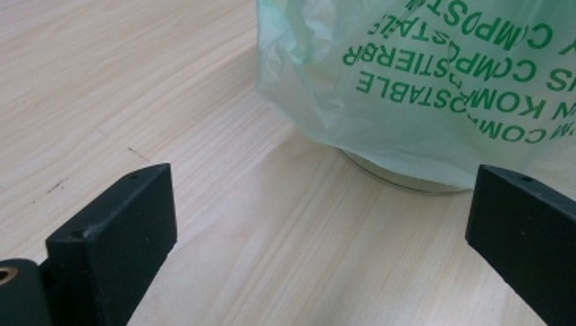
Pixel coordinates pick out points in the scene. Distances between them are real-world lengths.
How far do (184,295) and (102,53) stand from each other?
0.216m

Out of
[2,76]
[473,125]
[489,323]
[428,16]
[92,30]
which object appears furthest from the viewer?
[92,30]

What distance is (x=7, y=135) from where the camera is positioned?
8.56 inches

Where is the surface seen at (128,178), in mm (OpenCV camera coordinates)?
(-40, 4, 86)

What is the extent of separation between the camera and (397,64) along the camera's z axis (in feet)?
0.430

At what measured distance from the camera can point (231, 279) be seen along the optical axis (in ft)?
0.567

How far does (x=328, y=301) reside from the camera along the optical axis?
0.558 feet

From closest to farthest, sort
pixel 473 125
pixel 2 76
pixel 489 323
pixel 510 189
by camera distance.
pixel 510 189
pixel 473 125
pixel 489 323
pixel 2 76

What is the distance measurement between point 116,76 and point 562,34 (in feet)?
0.884

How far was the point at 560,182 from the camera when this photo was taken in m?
0.158

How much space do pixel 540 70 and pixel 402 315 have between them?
0.405 feet

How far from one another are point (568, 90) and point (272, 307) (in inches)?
5.99

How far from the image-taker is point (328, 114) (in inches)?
5.57

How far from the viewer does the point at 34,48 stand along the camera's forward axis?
0.276 meters

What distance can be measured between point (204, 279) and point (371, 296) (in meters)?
0.084

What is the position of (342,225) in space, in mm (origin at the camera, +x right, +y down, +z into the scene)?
(31, 36, 198)

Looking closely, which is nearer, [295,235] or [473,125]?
[473,125]

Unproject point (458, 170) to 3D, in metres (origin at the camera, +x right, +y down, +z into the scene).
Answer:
(0.079, 0.003, 0.159)

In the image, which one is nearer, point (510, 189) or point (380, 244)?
point (510, 189)

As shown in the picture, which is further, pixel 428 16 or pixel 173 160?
pixel 173 160

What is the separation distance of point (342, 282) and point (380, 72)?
107 millimetres

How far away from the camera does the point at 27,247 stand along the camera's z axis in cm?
17.4

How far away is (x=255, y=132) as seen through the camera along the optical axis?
238mm
